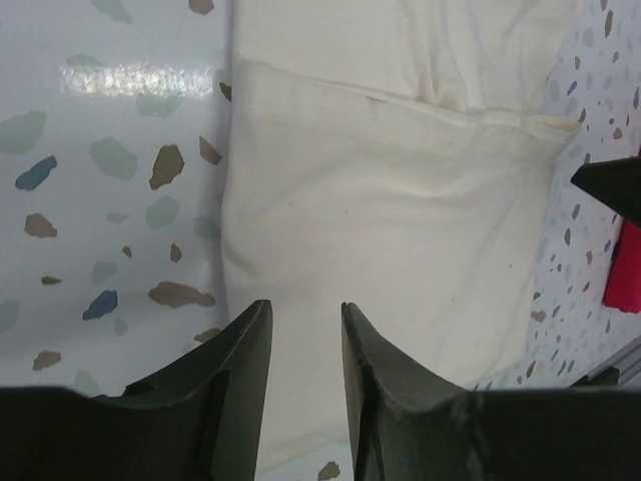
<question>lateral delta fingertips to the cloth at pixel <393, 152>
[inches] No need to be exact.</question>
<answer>right by 2</answer>
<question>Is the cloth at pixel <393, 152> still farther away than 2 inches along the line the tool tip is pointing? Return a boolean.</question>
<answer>true</answer>
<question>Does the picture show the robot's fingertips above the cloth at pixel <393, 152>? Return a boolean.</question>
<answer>false</answer>
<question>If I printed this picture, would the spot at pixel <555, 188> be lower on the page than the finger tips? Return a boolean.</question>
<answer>false</answer>
